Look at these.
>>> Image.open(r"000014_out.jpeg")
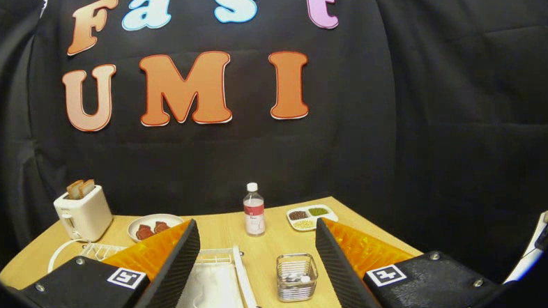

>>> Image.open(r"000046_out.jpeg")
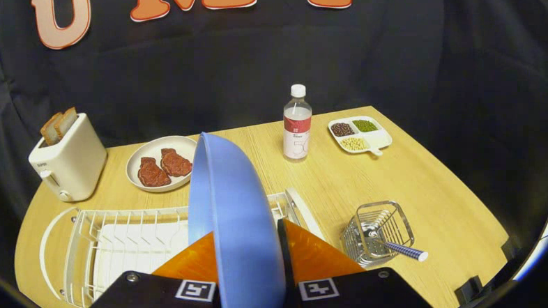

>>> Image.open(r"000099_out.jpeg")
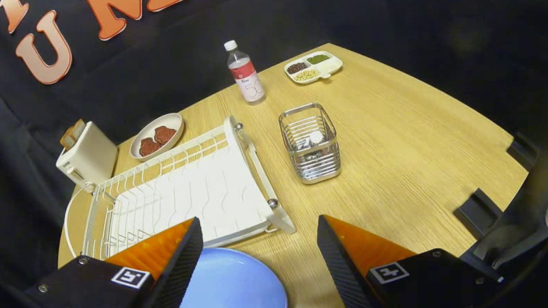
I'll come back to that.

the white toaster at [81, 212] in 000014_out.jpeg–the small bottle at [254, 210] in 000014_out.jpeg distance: 493 mm.
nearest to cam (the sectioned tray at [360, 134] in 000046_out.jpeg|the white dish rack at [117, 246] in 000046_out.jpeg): The white dish rack.
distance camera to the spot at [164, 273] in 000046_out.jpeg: 80 mm.
